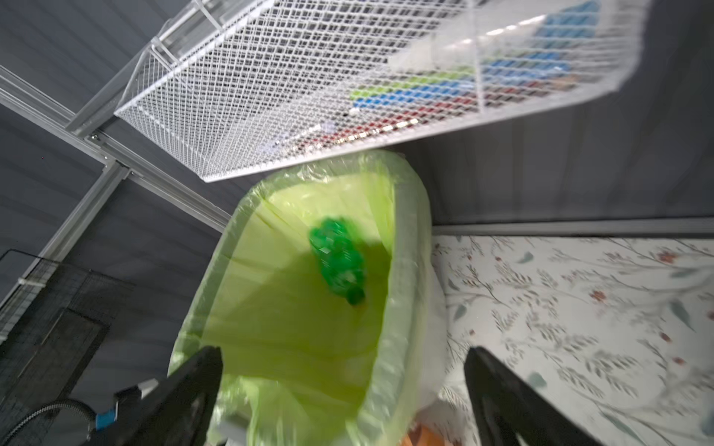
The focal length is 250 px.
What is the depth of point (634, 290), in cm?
32.9
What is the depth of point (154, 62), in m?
0.29
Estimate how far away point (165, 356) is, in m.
0.67
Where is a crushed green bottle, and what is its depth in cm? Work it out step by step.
Pixel: (340, 259)
Opposite edges: (321, 224), (360, 302)
Size in pixels = √((360 - 321)² + (302 - 224)²) = 87 px
Physical size ≈ 14.5 cm
Distance = focal length × physical size / size in pixels = 250 × 14.5 / 87 = 41.7 cm
